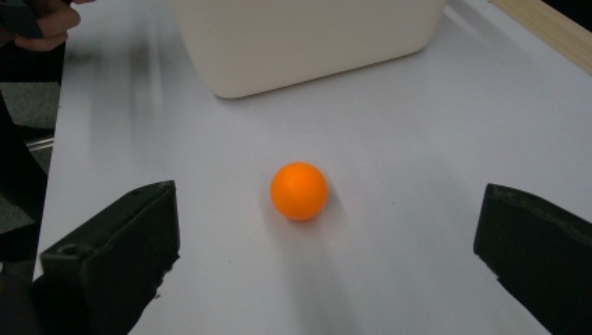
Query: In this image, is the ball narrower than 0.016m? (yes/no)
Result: no
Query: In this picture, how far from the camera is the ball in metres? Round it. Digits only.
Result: 0.20
